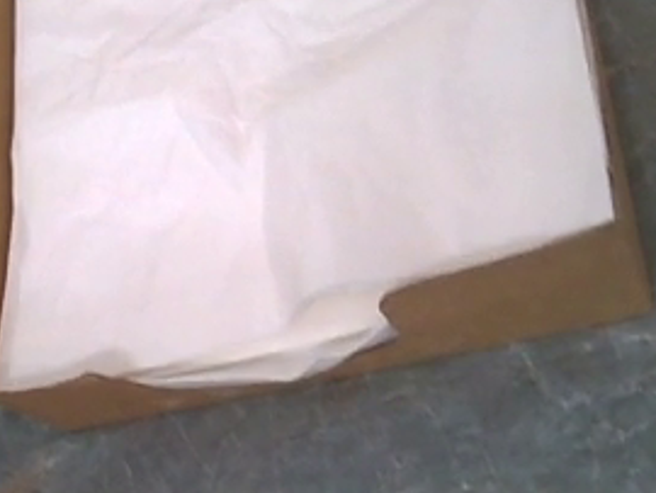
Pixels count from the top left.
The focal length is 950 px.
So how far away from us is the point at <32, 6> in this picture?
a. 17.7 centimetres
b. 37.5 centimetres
b. 37.5 centimetres
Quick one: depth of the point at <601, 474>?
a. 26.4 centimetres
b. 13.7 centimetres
a. 26.4 centimetres
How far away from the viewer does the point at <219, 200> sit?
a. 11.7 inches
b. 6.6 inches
a. 11.7 inches
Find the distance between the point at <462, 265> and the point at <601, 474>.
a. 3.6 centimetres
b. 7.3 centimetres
b. 7.3 centimetres
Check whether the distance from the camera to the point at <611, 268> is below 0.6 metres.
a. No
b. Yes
b. Yes
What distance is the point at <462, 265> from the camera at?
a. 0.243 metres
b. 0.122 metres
a. 0.243 metres
